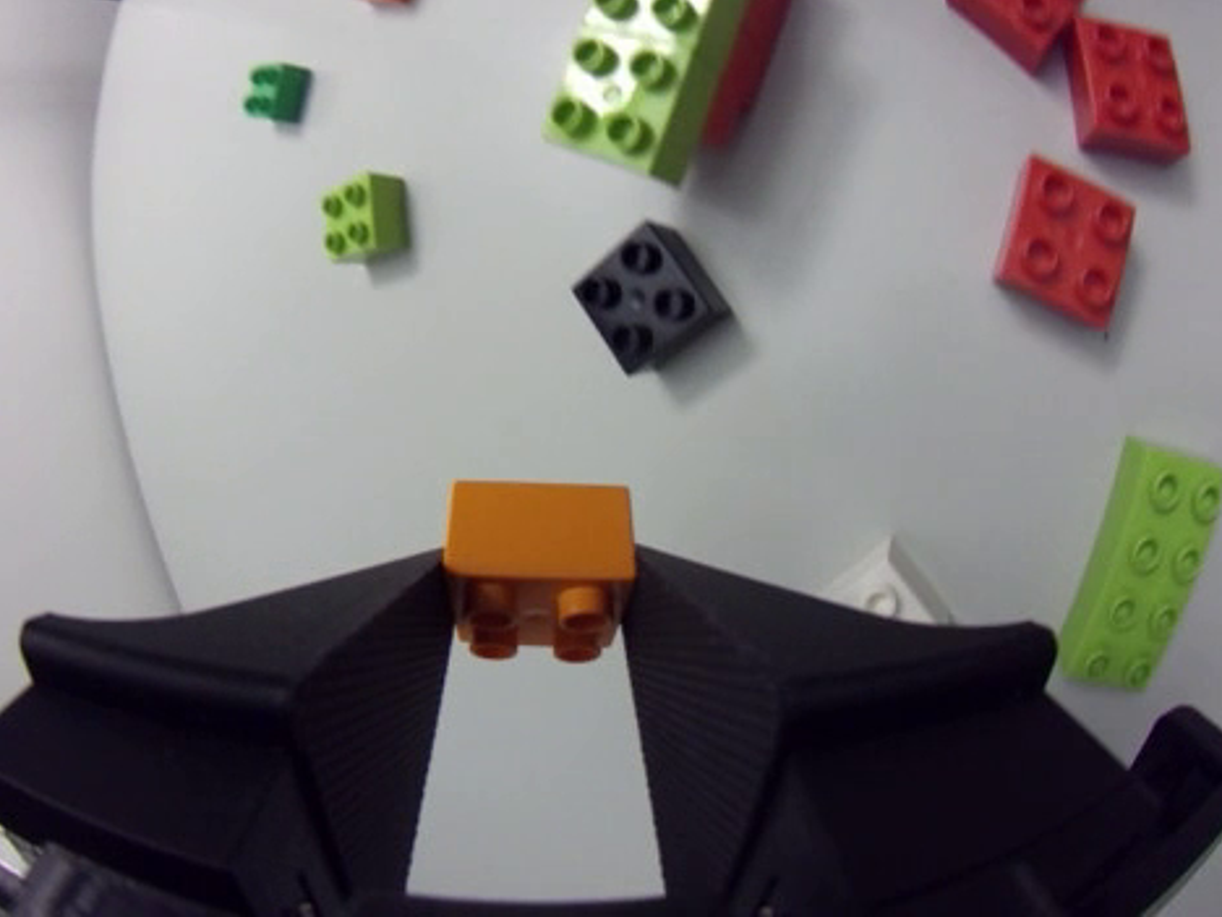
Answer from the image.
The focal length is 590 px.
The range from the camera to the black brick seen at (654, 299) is 0.15 meters.
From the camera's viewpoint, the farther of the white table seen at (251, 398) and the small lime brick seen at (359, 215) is the white table.
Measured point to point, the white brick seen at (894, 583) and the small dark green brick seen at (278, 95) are 0.33 meters apart.
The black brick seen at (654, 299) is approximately 0.03 meters in width.
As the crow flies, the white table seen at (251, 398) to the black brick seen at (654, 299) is 0.27 meters.
